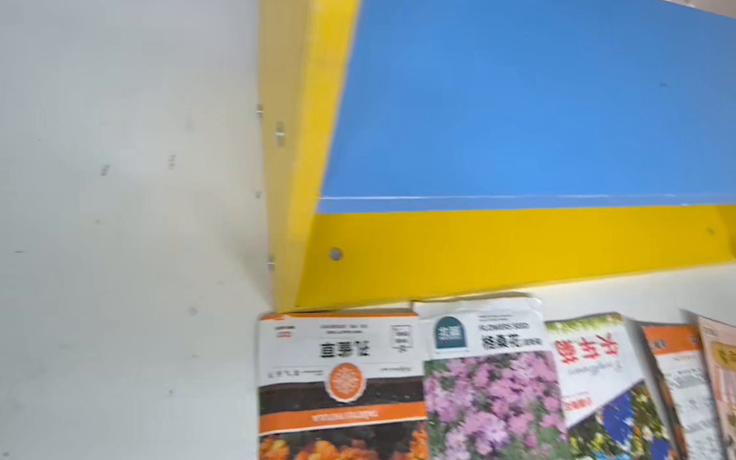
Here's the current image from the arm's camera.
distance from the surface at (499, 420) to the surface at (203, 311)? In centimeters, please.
around 21.2 centimeters

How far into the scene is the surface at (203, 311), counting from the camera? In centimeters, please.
around 30.6 centimeters

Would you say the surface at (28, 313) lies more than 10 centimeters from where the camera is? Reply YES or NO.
YES

